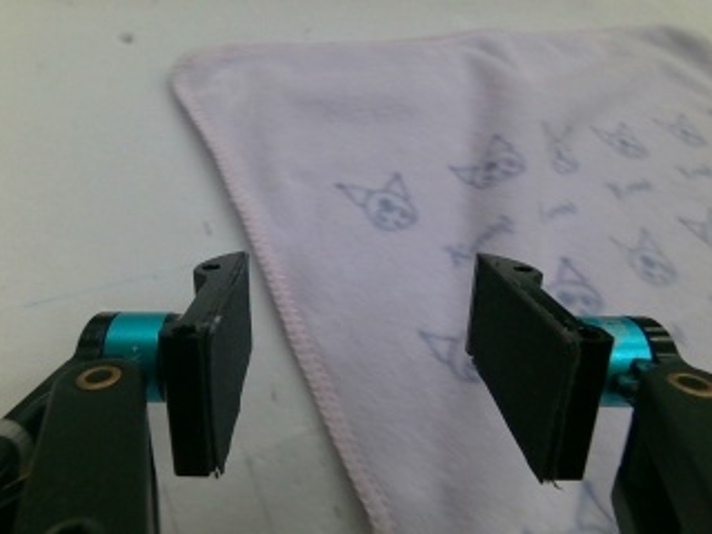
Prompt: Who's farther from the camera here, point column 105, row 81 or the cloth @ column 530, row 201?
Response: the cloth @ column 530, row 201

Prompt: Quick one: point column 114, row 136 nearer the lens than point column 561, row 36? True or false?
Response: true

Prompt: What depth would a depth sensor at the camera report for point column 107, row 265, in centimeters? A rough figure will do.
Response: approx. 13 centimeters

Prompt: In this picture, how far from the camera is point column 348, row 127, in centimeters? A rough figure will do.
Response: approx. 20 centimeters

Prompt: So which is further, point column 559, row 259 or point column 241, row 461?
Response: point column 559, row 259

Prompt: How far would I have to move to get from point column 559, row 259 to the cloth @ column 530, row 201 in a straight line, in centimeters? A rough figure will do.
Response: approx. 3 centimeters

Prompt: Length of the straight line joining point column 114, row 136 and point column 561, row 36, in centimeters? A rough figure will do.
Response: approx. 28 centimeters

